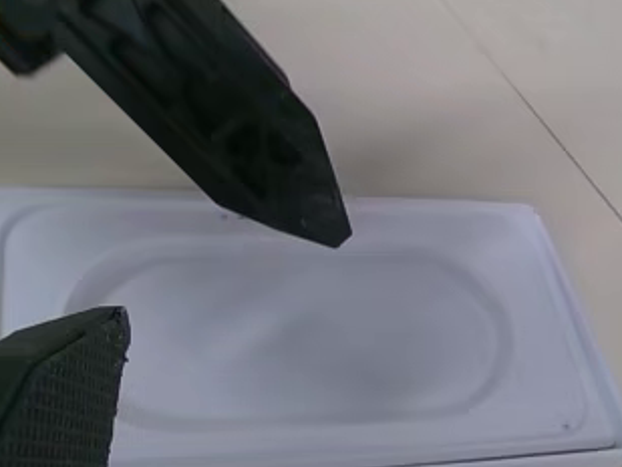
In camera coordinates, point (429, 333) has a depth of 23.8 cm.
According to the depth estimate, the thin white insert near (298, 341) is 22.5 cm from the camera.
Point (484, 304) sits 25.2 cm from the camera.
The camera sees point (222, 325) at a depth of 22.4 cm.
